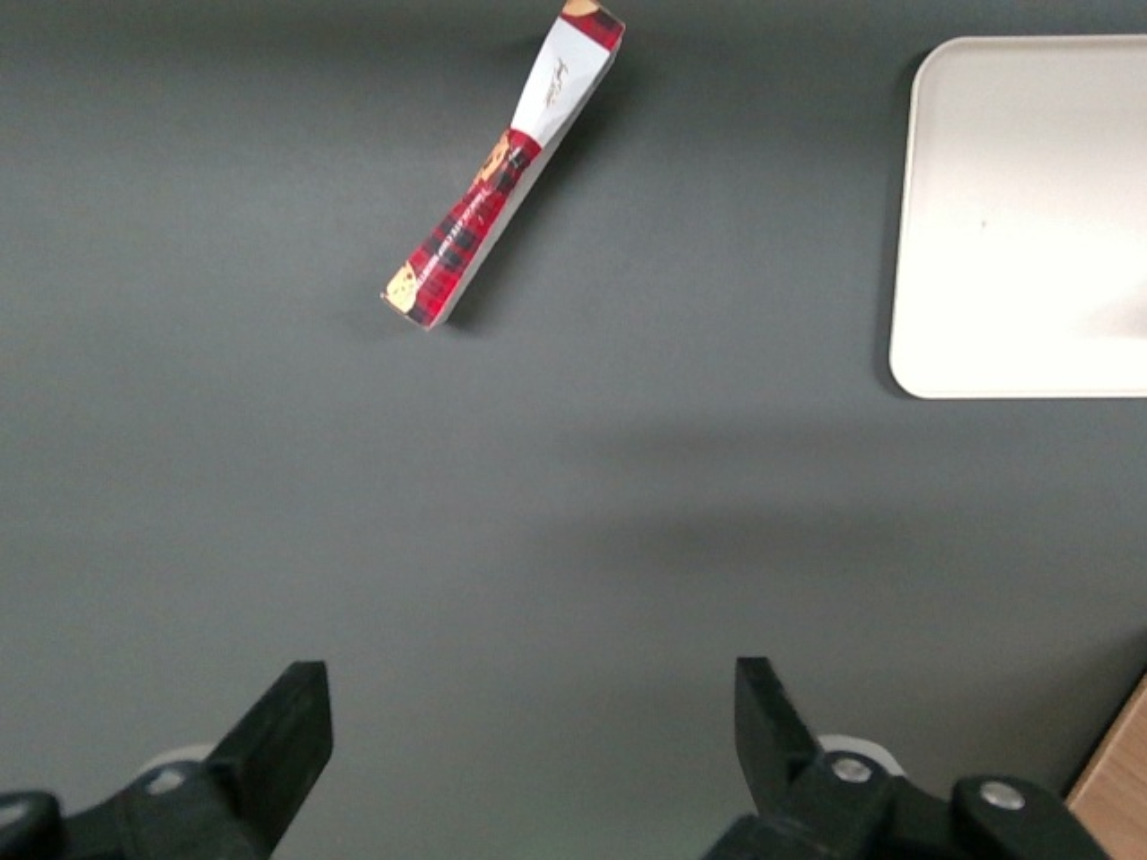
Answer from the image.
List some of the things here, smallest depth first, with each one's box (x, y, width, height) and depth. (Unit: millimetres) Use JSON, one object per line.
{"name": "red plaid cookie box", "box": [382, 0, 242, 330], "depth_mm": 435}
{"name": "white plastic tray", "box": [891, 36, 256, 362], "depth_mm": 546}

